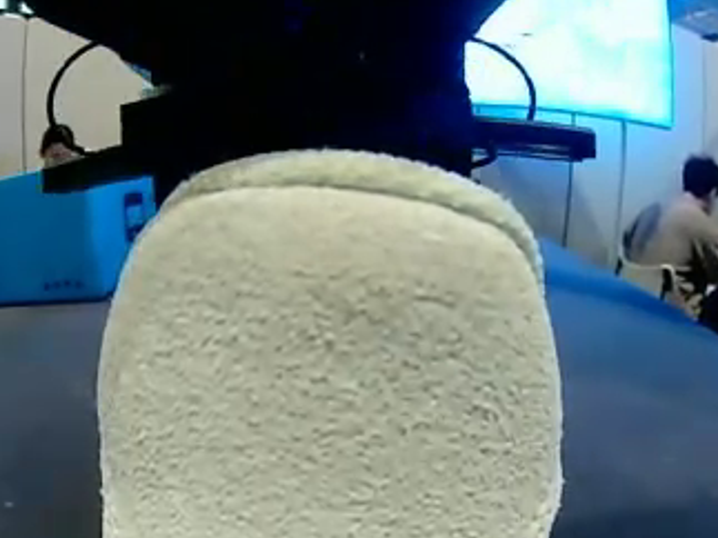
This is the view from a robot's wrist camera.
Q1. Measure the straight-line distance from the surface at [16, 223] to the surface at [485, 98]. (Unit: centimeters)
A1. 190.9 centimeters

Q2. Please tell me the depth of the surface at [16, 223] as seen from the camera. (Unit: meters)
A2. 0.392 meters

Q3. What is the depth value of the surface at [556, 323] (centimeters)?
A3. 39.3 centimeters

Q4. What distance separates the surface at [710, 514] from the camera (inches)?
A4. 5.8 inches

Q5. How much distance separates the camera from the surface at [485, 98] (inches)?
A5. 75.9 inches

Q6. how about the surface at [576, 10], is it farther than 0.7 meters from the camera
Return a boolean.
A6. true

